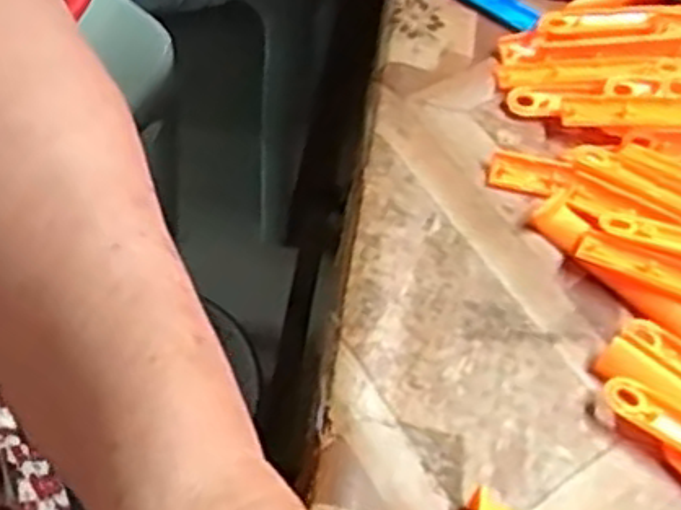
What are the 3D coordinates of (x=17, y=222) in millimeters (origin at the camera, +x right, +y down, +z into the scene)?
(-88, -9, 248)

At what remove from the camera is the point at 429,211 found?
0.369 m

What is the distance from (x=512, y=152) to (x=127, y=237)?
196mm

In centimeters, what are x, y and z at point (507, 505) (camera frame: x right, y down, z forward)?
(5.0, 7.7, 30.6)

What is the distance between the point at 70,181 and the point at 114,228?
2.1cm

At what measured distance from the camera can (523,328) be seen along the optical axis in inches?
13.59

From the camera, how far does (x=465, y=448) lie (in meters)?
0.314

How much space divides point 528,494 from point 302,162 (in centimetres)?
89.8

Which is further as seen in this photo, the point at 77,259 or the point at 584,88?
the point at 584,88

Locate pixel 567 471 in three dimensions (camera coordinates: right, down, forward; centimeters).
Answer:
(7.1, 6.8, 31.7)

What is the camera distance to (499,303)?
35.1 cm

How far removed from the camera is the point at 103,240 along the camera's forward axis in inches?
9.57

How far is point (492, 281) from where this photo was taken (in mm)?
356

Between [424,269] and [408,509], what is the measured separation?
0.298 ft

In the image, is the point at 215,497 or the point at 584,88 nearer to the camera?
the point at 215,497

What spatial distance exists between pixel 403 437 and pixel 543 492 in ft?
0.150

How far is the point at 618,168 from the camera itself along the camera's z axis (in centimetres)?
38.6

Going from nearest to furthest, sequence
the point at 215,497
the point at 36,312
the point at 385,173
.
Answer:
the point at 215,497
the point at 36,312
the point at 385,173

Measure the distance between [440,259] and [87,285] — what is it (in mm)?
158

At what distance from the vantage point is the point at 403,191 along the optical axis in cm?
37.0

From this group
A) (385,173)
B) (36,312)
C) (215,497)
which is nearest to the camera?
(215,497)

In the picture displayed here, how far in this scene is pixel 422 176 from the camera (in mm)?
377
